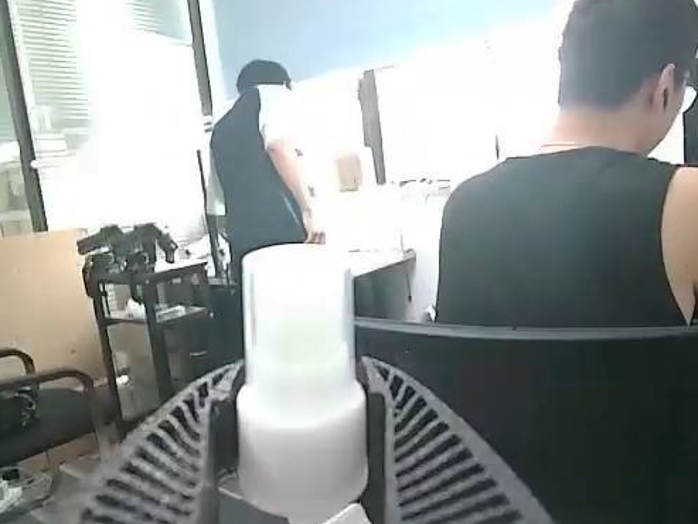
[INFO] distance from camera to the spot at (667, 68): 0.79 metres
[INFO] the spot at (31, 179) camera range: 3.23 metres
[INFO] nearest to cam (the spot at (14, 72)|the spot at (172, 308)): the spot at (172, 308)
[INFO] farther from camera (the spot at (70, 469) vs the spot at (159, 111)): the spot at (159, 111)
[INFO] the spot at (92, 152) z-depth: 3.43 metres
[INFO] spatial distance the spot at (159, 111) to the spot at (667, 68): 3.29 metres
